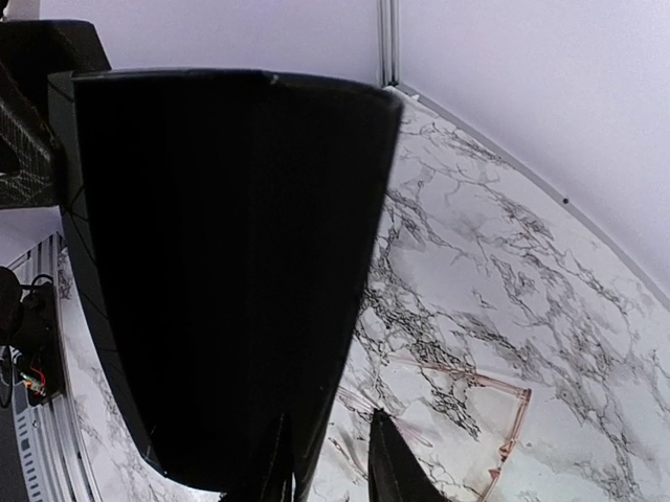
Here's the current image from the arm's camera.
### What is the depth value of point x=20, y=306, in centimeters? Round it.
36 cm

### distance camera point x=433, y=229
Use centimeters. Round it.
45 cm

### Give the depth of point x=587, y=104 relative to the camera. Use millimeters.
364 mm

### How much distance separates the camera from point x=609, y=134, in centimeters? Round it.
35 cm

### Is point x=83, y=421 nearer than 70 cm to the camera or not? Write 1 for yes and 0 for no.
1

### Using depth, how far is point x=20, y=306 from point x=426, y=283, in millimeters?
527 mm

